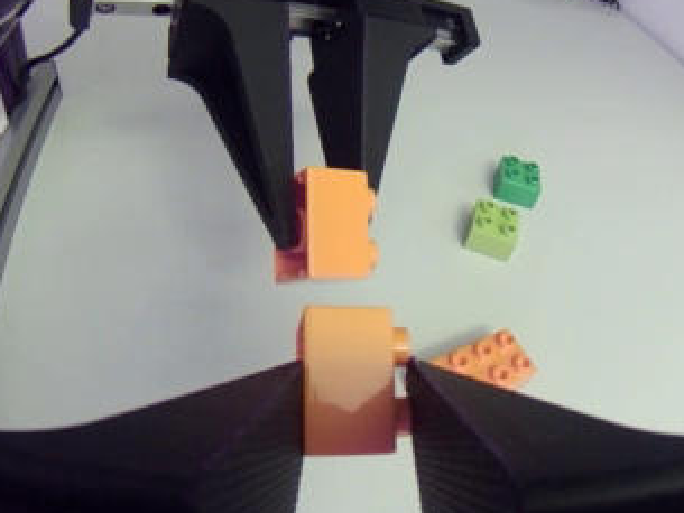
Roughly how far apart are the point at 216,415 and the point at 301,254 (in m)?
0.08

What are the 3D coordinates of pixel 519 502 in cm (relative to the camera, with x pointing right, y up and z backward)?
(1.7, -2.4, -4.3)

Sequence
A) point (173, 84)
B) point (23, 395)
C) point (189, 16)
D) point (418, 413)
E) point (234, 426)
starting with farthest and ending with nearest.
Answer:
point (173, 84)
point (23, 395)
point (189, 16)
point (418, 413)
point (234, 426)

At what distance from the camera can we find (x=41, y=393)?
226 mm

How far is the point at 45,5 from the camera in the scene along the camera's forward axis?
50.7 centimetres

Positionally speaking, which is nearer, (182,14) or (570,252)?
(182,14)

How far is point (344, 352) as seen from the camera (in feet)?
0.42

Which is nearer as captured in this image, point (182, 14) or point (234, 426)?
point (234, 426)

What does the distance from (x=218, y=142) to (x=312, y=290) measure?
148 mm

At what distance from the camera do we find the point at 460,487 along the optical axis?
0.07 m

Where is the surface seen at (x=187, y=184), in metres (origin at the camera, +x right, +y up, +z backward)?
(-0.106, 0.048, -0.335)

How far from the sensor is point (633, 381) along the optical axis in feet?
0.90

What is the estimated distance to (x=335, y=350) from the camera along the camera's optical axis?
5.06 inches

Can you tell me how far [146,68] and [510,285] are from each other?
1.192ft

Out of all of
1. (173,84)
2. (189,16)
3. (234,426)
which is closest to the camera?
(234,426)

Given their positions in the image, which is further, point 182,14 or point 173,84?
point 173,84

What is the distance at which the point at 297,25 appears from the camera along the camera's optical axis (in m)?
0.18

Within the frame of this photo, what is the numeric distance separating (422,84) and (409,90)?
21 mm

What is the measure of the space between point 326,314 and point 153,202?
0.23 metres

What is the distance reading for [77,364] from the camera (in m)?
0.24

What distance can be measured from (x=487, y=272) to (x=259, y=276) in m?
0.14

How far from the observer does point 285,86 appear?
146mm

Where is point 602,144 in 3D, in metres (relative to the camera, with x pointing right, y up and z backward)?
(0.253, 0.108, -0.443)
